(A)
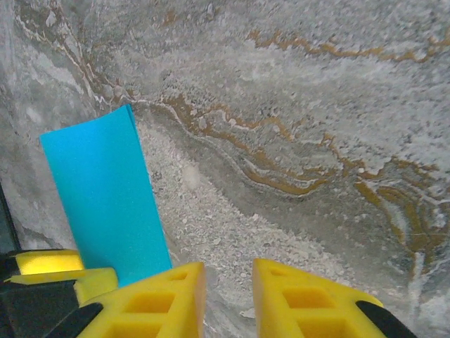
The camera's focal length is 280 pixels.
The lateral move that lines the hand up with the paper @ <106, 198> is 84 mm to the left.
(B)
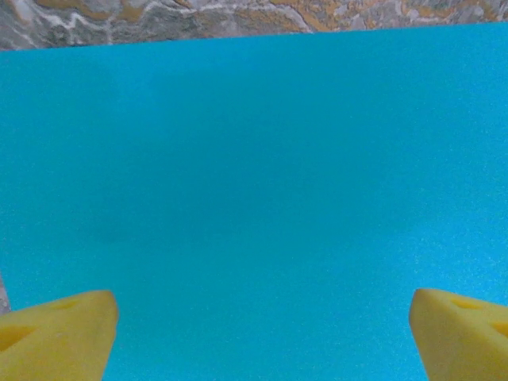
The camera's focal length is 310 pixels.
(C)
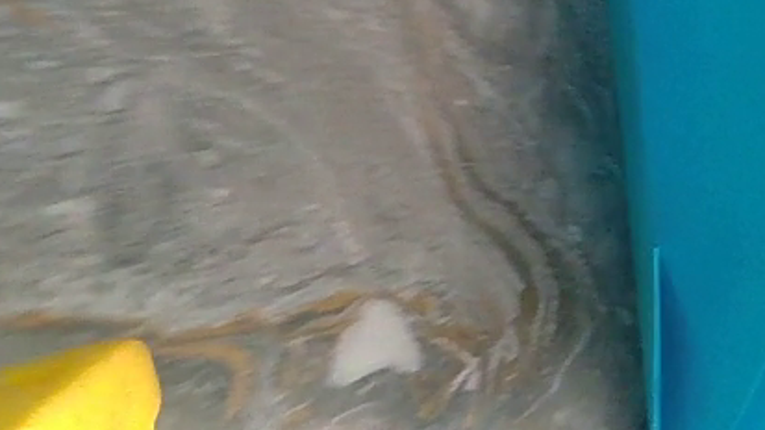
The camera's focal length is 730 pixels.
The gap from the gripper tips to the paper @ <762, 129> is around 108 mm.
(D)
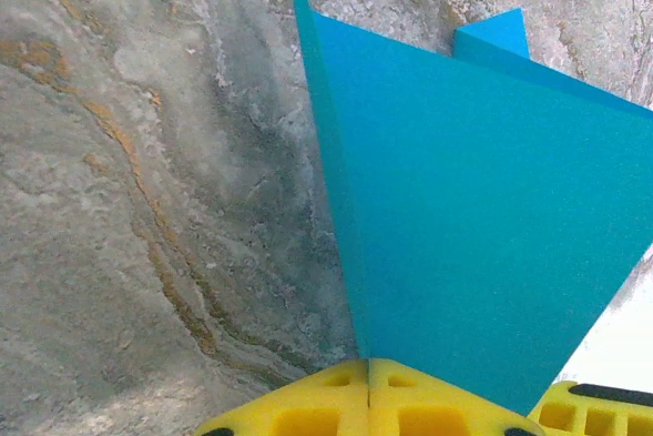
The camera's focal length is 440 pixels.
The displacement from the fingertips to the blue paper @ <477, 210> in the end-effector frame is 24 mm to the right, 34 mm up and 17 mm forward.
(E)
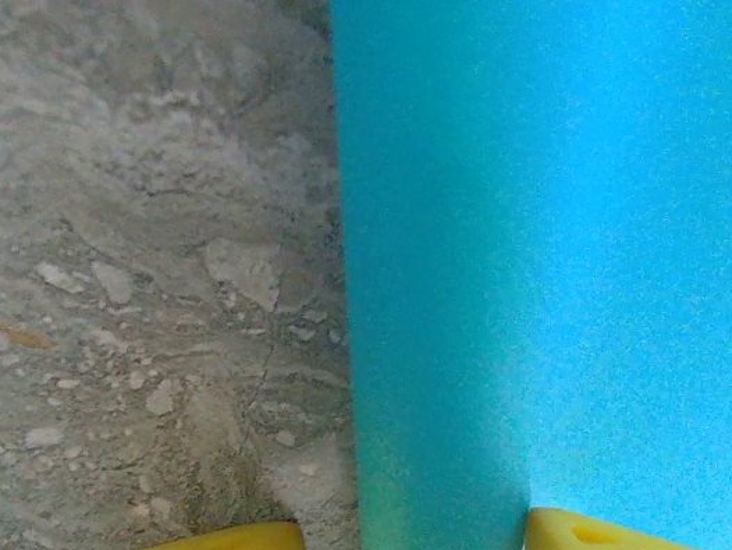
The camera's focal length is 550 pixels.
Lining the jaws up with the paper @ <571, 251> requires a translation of 22 mm to the right and 50 mm up.
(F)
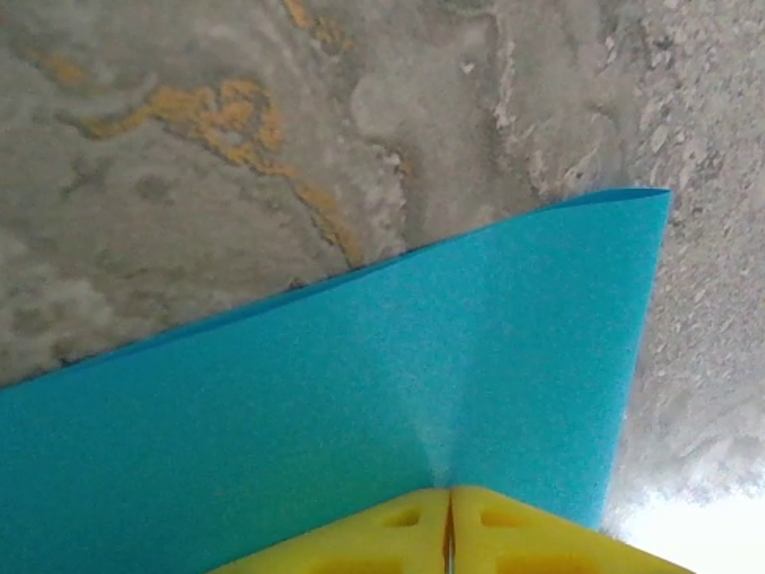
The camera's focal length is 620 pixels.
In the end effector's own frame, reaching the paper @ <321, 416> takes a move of 14 mm to the left, 30 mm up and 14 mm back.
